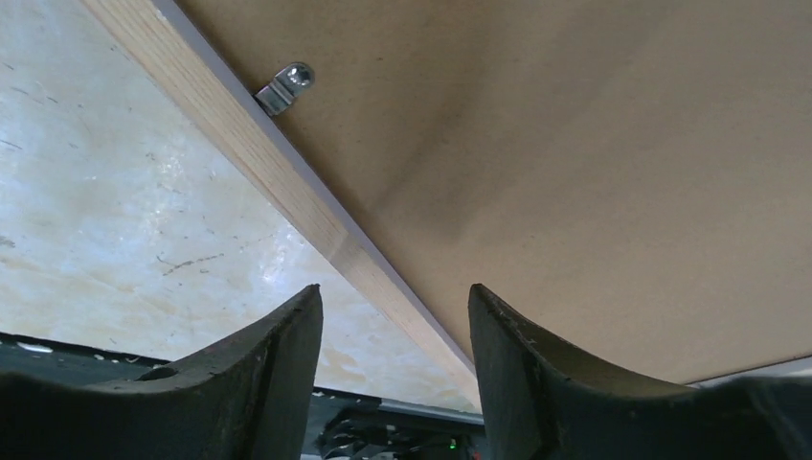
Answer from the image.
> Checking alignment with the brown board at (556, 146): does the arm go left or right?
right
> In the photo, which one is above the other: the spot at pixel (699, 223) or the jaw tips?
the spot at pixel (699, 223)
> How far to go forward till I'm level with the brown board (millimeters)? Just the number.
36
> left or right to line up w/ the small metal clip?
left
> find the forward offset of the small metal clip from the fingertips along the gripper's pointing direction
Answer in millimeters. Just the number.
29
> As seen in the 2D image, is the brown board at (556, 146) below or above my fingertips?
above
